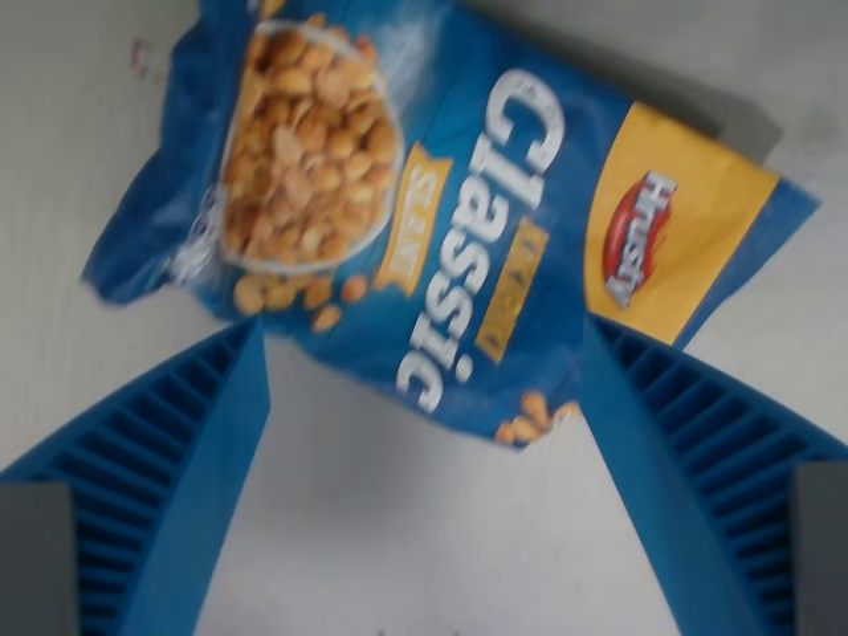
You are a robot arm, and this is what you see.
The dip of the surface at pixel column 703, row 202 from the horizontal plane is 16°.
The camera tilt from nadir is 22°.
